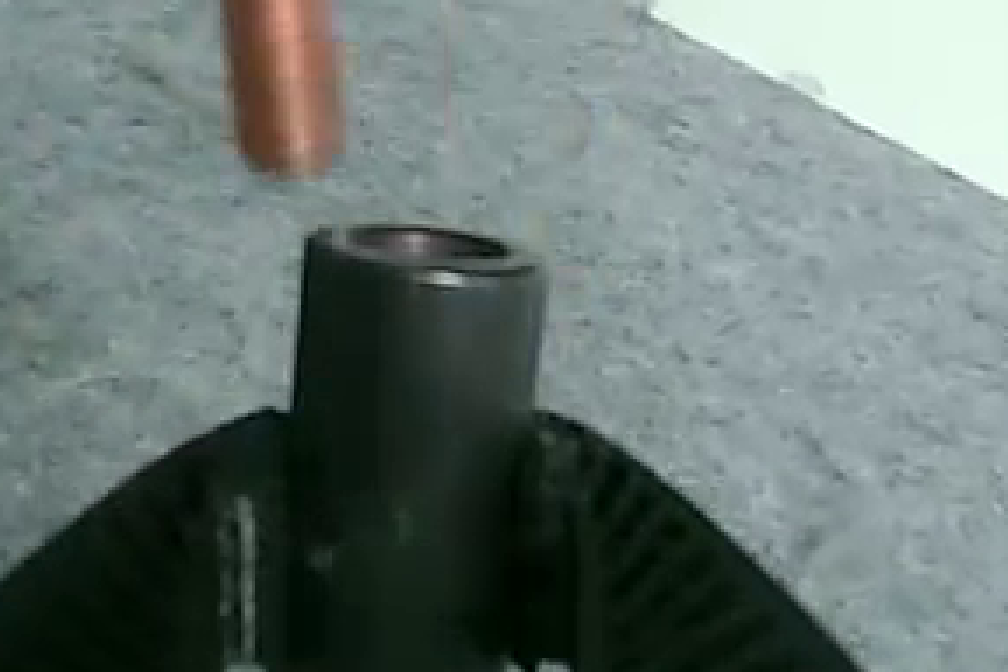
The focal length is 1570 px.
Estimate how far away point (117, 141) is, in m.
0.376
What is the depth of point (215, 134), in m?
0.390
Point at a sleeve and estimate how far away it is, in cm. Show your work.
Position in the image: (407, 474)
Edges: (286, 469), (519, 495)
Apparent size = √((519 - 286)² + (495 - 469)²) = 234 px
Actual size ≈ 1.8 cm
Distance from the camera = focal length · actual size / apparent size = 1570 · 1.8 / 234 = 12.1 cm
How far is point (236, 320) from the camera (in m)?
0.332
